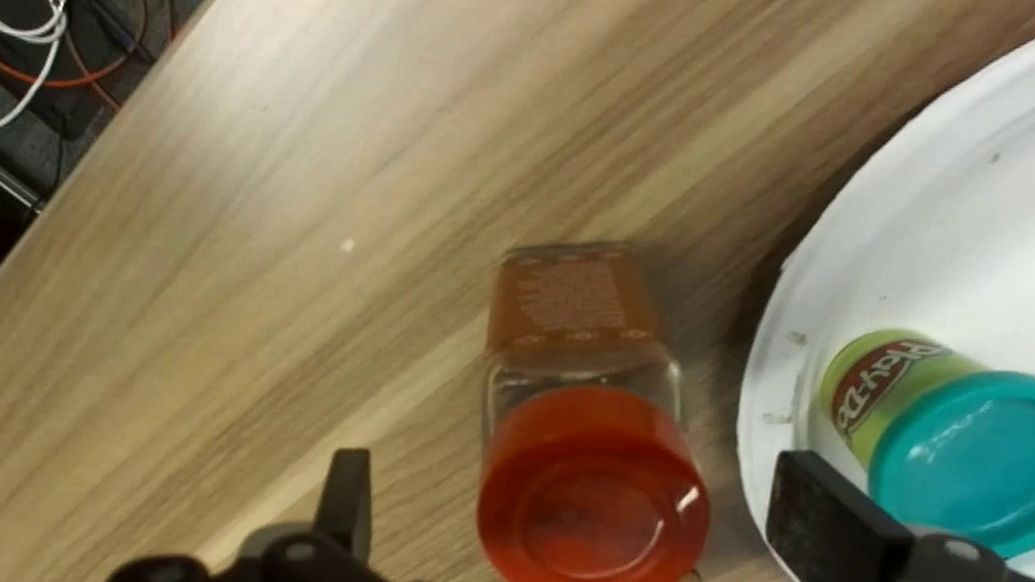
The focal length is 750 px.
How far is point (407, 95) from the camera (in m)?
0.21
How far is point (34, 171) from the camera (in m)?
1.37
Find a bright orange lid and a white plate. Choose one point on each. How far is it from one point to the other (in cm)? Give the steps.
Bright orange lid: at (594, 507), depth: about 13.8 cm
White plate: at (940, 252), depth: about 21.3 cm
Difference in the image plane: about 12.8 cm
Depth difference = 21.3 - 13.8 = 7.5 cm
Total distance = sqrt(difference in the image plane^2 + depth difference^2) = sqrt(12.8^2 + 7.5^2) = 14.8 cm
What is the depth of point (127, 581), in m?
0.10
